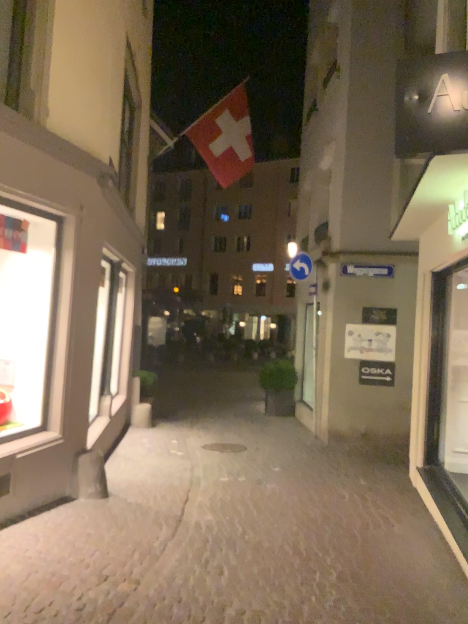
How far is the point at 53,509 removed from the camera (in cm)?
469

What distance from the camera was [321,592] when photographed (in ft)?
11.3

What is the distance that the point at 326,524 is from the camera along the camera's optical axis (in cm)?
473

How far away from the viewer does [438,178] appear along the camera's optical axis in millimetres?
3779

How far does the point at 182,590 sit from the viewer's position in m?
3.45

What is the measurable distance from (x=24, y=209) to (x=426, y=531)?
4.42 metres

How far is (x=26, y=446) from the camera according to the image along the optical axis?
4488 millimetres

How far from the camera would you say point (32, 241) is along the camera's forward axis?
15.1ft

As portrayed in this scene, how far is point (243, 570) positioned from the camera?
3.76 metres

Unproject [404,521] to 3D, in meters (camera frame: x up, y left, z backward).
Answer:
(-1.98, -1.57, -4.83)

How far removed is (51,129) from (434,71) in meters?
3.60

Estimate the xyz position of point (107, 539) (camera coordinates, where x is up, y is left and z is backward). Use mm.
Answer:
(-1864, 1004, -4203)

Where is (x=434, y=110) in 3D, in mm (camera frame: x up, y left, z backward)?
(710, -729, -1912)

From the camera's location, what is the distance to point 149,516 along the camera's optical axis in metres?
4.78
